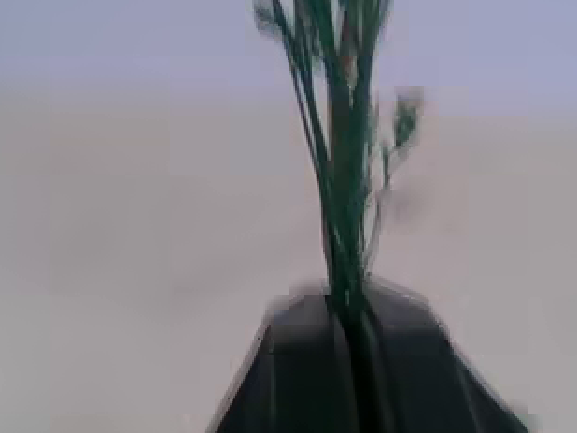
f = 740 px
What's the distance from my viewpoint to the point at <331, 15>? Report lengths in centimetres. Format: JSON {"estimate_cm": 9.4}
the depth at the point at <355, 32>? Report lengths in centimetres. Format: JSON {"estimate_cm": 9.5}
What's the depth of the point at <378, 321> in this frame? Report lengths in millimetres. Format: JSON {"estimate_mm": 78}
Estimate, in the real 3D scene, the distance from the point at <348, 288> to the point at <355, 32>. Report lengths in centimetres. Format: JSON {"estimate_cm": 3.3}
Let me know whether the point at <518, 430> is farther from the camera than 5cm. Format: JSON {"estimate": true}
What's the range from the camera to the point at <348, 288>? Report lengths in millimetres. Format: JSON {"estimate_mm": 87}
